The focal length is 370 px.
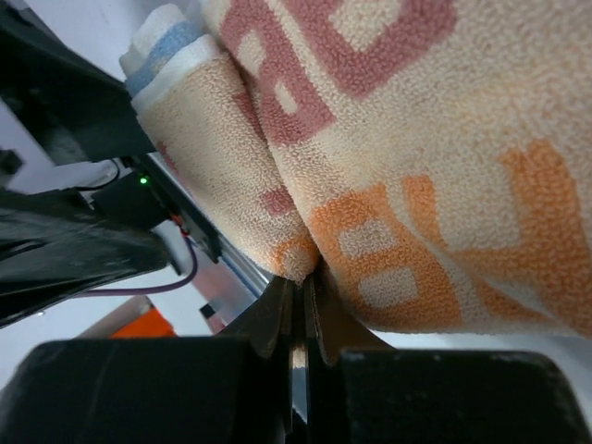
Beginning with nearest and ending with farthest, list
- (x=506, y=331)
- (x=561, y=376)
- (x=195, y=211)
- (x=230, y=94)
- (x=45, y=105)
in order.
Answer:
(x=561, y=376) → (x=506, y=331) → (x=230, y=94) → (x=45, y=105) → (x=195, y=211)

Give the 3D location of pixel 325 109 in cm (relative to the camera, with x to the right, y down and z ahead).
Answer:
(0.5, -2.9, 9.0)

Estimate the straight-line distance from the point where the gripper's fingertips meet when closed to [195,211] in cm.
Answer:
26.5

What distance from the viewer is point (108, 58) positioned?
0.924 ft

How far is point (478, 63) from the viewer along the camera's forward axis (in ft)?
0.201

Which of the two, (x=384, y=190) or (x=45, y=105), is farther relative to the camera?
(x=45, y=105)

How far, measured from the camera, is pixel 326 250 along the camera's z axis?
0.110 m

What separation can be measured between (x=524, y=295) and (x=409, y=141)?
4.0cm

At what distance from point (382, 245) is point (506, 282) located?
0.032m

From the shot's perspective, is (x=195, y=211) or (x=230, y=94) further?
(x=195, y=211)

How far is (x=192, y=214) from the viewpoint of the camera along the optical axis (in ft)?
1.259

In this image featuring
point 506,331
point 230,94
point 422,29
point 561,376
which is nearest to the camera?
point 561,376

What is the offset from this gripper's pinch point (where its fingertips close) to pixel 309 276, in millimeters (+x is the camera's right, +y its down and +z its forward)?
(3, -2, -26)

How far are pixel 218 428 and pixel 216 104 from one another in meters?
0.102

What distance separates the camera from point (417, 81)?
0.070 meters

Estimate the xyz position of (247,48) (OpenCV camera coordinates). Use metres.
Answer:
(-0.015, -0.049, 0.099)

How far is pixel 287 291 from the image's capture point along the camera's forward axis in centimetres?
10.9

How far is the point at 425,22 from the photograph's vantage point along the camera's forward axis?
0.063 metres

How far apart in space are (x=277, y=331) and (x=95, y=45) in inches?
12.21

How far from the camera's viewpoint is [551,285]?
69 millimetres

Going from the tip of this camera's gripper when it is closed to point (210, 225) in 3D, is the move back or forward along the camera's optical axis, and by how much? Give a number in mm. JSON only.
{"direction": "forward", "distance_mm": 232}

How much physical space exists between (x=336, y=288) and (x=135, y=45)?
10.5cm

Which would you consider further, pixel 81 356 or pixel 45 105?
pixel 45 105

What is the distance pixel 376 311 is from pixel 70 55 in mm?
159

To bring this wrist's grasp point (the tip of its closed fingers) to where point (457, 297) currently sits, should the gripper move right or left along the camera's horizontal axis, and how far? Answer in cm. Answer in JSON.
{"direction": "right", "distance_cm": 4.0}

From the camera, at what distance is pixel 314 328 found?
81mm

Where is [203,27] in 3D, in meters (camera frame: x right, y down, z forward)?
(-0.032, -0.064, 0.115)
